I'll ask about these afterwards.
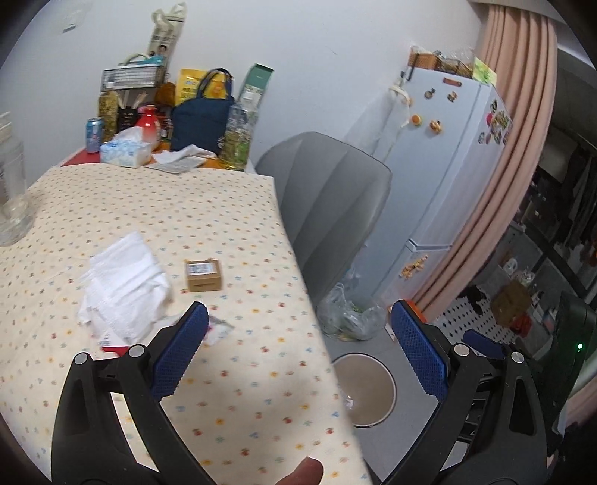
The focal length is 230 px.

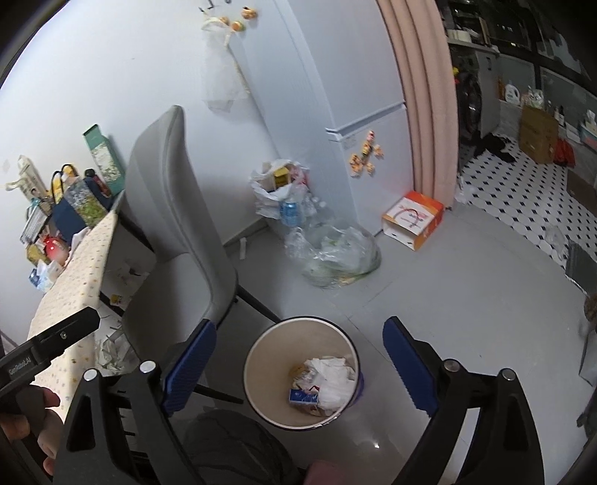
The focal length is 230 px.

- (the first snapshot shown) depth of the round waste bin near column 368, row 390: 25.3 inches.
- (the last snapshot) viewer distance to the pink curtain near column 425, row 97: 26.1 inches.
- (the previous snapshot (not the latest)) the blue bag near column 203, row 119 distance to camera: 23.0 inches.
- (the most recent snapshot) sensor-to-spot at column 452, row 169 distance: 33.0 inches.
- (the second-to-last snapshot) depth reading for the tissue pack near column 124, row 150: 17.1 inches.
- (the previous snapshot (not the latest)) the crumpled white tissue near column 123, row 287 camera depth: 7.3 inches.
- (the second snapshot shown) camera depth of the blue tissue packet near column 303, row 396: 21.9 inches.
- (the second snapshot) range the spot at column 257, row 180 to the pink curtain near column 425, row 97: 35.0 inches.
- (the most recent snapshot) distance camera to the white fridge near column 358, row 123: 27.8 inches.
